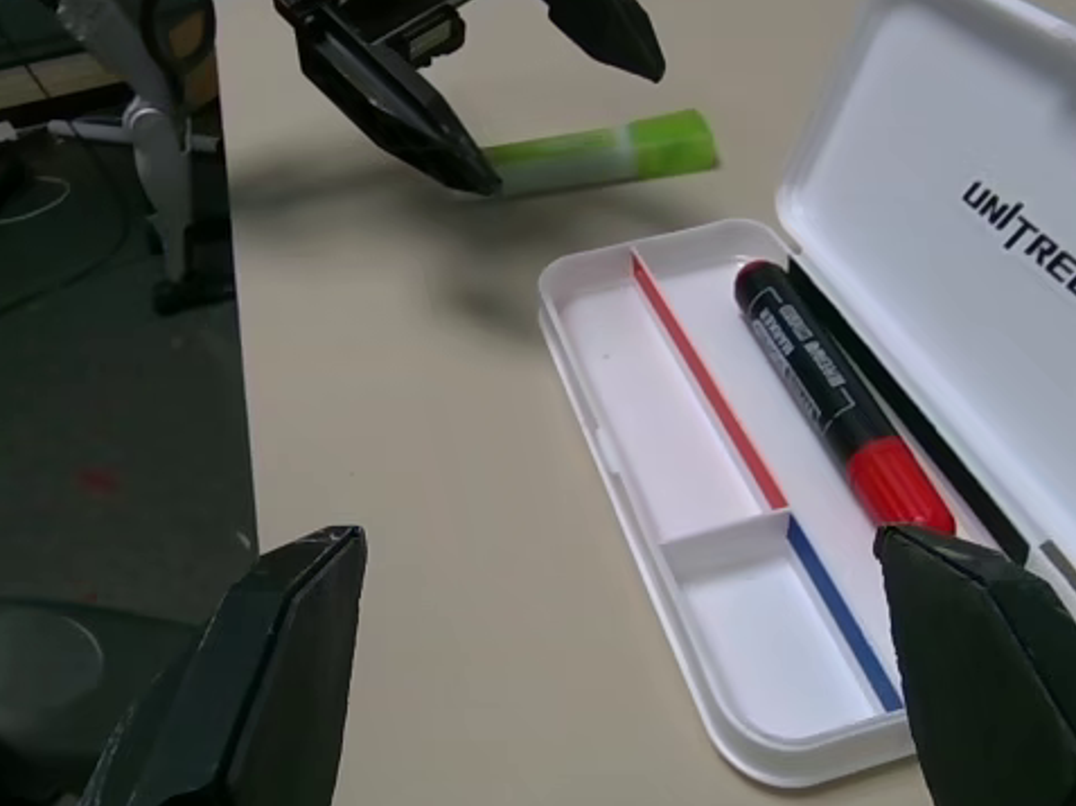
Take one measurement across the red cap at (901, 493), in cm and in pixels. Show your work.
True size ≈ 1.7 cm
Opposite edges: (868, 514), (928, 478)
Size in pixels = √((928 − 868)² + (514 − 478)²) = 70 px
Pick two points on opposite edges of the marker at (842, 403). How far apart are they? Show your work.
True size ≈ 1.7 cm
Opposite edges: (811, 424), (864, 389)
Size in pixels = √((864 − 811)² + (424 − 389)²) = 64 px
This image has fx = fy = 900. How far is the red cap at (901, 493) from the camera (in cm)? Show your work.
Depth = focal length × true size / size in pixels = 900 × 1.7 / 70 = 21.9 cm
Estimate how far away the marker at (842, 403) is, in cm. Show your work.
Depth = focal length × true size / size in pixels = 900 × 1.7 / 64 = 23.9 cm
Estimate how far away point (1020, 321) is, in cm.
22.4
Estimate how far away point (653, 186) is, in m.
0.37
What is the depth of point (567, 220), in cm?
35.5
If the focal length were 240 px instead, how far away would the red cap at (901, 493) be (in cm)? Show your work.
Depth = focal length × true size / size in pixels = 240 × 1.7 / 70 = 5.8 cm
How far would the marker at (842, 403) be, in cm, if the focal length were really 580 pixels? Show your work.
Depth = focal length × true size / size in pixels = 580 × 1.7 / 64 = 15.4 cm
